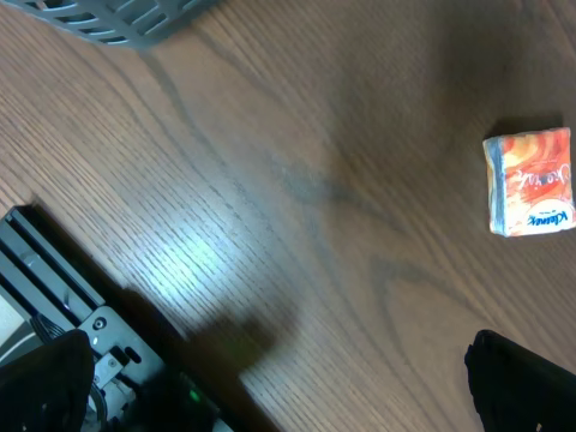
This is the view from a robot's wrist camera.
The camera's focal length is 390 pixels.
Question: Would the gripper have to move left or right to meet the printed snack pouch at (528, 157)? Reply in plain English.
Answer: From what I can see, right.

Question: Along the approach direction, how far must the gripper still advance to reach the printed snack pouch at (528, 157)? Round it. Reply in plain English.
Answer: Around 0.19 m forward.

